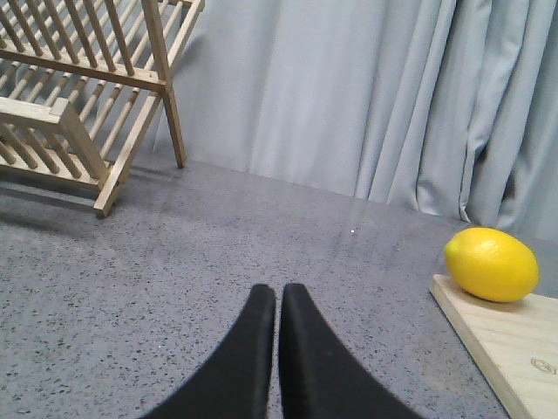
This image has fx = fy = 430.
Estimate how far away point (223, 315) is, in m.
0.324
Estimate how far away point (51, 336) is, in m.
0.265
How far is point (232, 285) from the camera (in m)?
0.370
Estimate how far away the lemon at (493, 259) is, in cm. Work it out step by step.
True span ≈ 6.1 cm
Edges: (476, 295), (506, 234)
Apparent span = √((506 − 476)² + (295 − 234)²) = 68 px
Distance from the camera = focal length × true span / apparent span = 430 × 6.1 / 68 = 38.6 cm
